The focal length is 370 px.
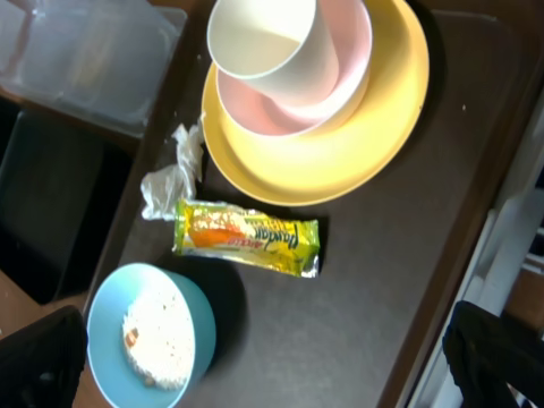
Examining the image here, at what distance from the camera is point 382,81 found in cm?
27.3

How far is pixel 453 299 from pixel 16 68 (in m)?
0.608

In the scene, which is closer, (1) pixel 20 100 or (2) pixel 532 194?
(2) pixel 532 194

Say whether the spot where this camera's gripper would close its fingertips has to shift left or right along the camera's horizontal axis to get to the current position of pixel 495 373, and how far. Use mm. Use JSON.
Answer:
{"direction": "right", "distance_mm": 51}

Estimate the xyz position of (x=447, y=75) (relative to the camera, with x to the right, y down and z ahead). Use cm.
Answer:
(12.1, -8.9, 25.6)

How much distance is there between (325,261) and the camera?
10.97 inches

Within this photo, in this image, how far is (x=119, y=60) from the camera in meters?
0.327

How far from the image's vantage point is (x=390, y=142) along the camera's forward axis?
26.2cm

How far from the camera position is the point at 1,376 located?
0.064m

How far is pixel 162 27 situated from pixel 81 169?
0.611 ft

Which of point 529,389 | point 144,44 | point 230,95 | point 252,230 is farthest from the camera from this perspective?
point 144,44

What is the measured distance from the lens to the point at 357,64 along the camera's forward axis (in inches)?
9.68

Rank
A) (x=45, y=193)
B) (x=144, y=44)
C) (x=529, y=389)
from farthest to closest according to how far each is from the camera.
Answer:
(x=45, y=193) → (x=144, y=44) → (x=529, y=389)

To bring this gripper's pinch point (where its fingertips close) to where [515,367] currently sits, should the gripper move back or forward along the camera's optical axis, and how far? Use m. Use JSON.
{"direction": "back", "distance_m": 0.023}

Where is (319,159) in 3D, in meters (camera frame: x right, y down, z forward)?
(0.036, -0.035, 0.288)

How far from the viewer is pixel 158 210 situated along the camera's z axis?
0.322m

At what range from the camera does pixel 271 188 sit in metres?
0.302

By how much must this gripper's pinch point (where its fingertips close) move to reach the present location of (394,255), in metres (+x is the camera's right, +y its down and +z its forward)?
(0.088, 0.001, 0.162)

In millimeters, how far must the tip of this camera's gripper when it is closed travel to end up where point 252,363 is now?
222

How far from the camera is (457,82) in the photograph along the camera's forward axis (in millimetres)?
253

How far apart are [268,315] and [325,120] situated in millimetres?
157

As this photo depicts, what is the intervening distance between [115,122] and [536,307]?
393 mm

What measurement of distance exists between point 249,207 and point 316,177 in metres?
0.064

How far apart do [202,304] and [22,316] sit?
11.60 inches

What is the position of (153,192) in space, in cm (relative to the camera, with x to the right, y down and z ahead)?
(-10.3, -1.0, 31.8)

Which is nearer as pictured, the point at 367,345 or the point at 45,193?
the point at 367,345
